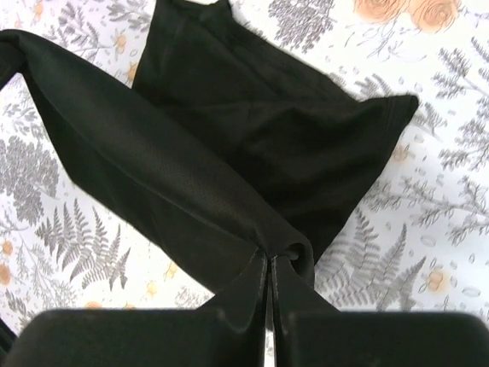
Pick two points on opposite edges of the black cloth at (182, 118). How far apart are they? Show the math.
Actual size ≈ 21.2 cm
Endpoints: (130, 222), (233, 20)
Apparent size = √((233 − 130)² + (222 − 20)²) = 227 px
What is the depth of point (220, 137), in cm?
29.0
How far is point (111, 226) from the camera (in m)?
0.365
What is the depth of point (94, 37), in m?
0.355
